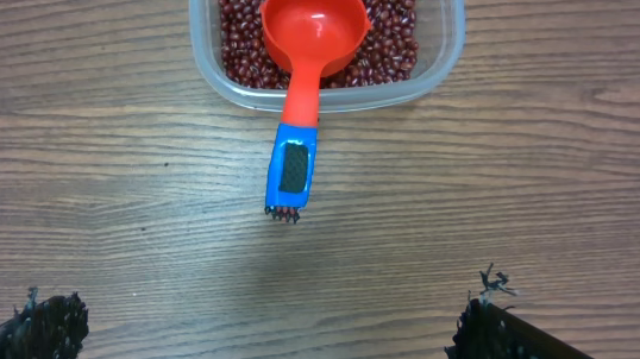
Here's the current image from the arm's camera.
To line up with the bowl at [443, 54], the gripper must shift right.
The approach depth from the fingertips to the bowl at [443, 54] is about 16.7 cm.
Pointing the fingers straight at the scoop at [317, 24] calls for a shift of 2.7 cm right and 5.7 cm up.
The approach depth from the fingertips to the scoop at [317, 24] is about 20.8 cm.
